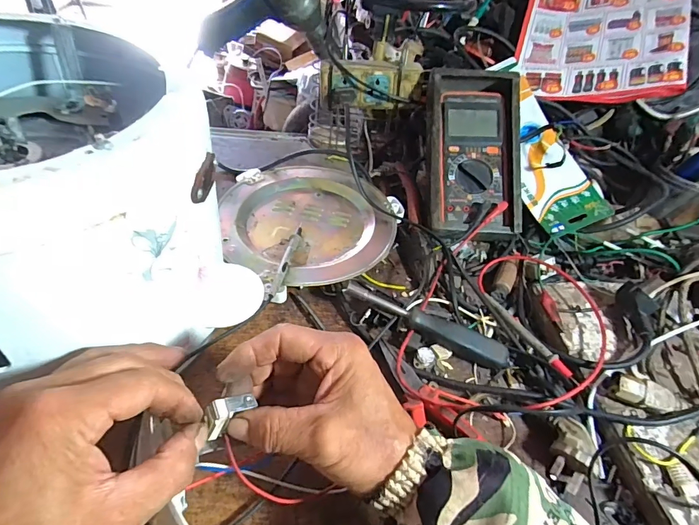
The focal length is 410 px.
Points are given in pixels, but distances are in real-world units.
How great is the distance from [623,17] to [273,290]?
0.656m

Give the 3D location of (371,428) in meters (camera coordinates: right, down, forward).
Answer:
(0.013, 0.095, 0.234)

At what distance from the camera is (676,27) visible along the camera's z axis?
567 mm

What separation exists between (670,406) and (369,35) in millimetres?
525

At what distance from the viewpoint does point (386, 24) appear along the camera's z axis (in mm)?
523

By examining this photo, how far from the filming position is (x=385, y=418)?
0.790ft

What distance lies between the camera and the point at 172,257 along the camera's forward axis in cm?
27.2

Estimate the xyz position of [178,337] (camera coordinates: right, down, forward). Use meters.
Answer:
(-0.133, 0.059, 0.319)

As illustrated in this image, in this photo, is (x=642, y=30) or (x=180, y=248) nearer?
(x=180, y=248)

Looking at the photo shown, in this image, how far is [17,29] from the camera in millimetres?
333

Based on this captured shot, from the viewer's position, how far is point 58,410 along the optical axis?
174 millimetres

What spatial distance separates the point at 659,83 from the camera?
1.706 feet

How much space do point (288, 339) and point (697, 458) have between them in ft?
1.136

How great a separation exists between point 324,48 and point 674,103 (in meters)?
0.538

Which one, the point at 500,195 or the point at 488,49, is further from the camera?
the point at 488,49

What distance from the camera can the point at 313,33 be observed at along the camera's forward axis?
537 mm

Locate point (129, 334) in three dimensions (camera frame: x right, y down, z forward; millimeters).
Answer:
(-148, 48, 276)

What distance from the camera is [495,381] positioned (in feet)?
1.274

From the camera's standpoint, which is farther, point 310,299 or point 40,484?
point 310,299

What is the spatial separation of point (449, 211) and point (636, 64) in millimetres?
344

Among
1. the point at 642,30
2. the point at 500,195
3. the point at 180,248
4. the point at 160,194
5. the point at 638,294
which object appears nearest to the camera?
the point at 160,194

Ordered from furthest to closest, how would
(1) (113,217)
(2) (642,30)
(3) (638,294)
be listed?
(2) (642,30)
(3) (638,294)
(1) (113,217)

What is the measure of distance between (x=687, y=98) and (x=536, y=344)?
0.535 metres
